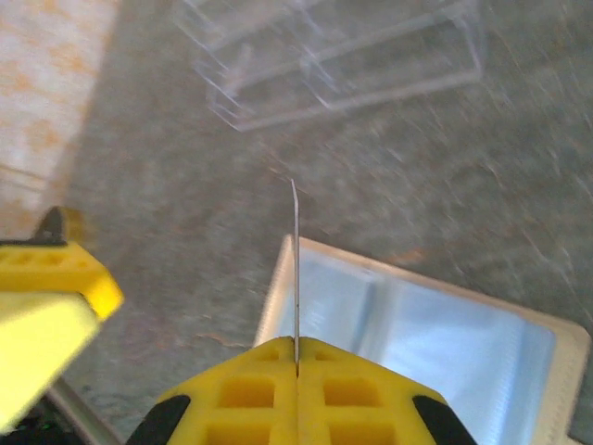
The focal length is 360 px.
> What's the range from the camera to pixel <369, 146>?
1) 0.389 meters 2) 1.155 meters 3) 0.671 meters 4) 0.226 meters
4
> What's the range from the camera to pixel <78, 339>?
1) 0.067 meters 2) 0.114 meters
2
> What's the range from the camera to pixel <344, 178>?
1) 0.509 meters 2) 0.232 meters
2
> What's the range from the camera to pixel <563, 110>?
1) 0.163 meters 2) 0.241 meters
1
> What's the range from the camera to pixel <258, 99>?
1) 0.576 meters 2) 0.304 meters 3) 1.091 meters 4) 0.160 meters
2
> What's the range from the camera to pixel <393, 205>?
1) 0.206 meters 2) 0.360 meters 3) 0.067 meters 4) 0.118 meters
1
